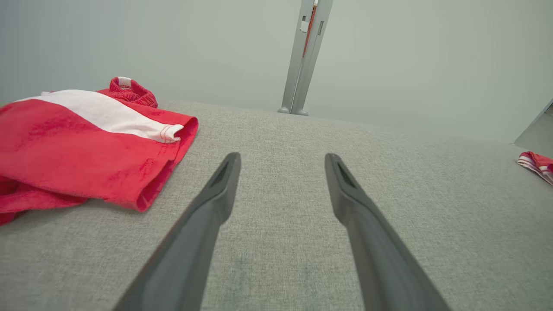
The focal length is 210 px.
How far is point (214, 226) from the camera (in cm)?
7.4
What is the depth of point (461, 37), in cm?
58.9
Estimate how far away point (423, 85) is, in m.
0.671
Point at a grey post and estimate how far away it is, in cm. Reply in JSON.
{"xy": [308, 58], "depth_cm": 60.0}
